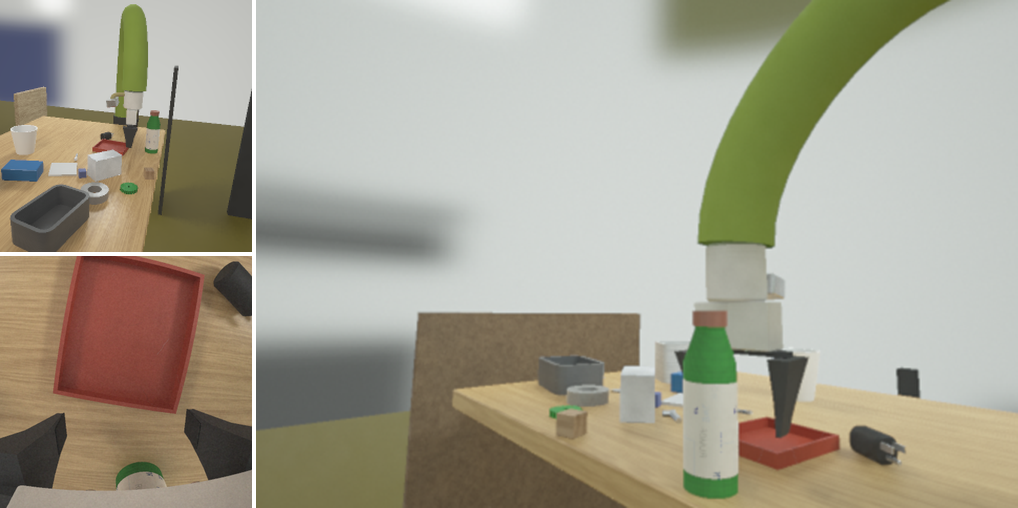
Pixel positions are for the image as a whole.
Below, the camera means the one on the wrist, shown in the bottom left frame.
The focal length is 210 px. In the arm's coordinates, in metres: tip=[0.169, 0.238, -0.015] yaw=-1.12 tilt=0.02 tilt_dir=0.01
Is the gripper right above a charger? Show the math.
Charger: at (242, 291)
Where the gripper would land: (123, 408)
Error right in the image ≈ 0.086 m
Error up in the image ≈ 0.091 m
Image right, in the arm's axes = (cos(yaw), sin(yaw)) = (cos(-1.12), sin(-1.12)) = (0.436, -0.900)
Image up, in the arm's axes = (-sin(yaw), cos(yaw)) = (0.900, 0.436)
Move = error right * image right + error up * image up = 0.086 * (0.436, -0.900) + 0.091 * (0.900, 0.436) = (0.119, -0.038) m
Goal = tip + move = (0.169, 0.238) + (0.119, -0.038) = (0.288, 0.200) m
Distance to move = sqrt(0.119^2 + (-0.038)^2) = 0.125 m
Lined up (within 0.02 m)? 0.125 >= 0.02, so no
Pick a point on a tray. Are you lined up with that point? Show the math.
Tray: at (128, 330)
Where the gripper would land: (123, 408)
Error right in the image ≈ 0.004 m
Error up in the image ≈ 0.060 m
Image right, in the arm's axes = (cos(yaw), sin(yaw)) = (cos(-1.12), sin(-1.12)) = (0.436, -0.900)
Image up, in the arm's axes = (-sin(yaw), cos(yaw)) = (0.900, 0.436)
Move = error right * image right + error up * image up = 0.004 * (0.436, -0.900) + 0.060 * (0.900, 0.436) = (0.056, 0.023) m
Goal = tip + move = (0.169, 0.238) + (0.056, 0.023) = (0.225, 0.261) m
Distance to move = sqrt(0.056^2 + 0.023^2) = 0.061 m
Lined up (within 0.02 m)? 0.061 >= 0.02, so no
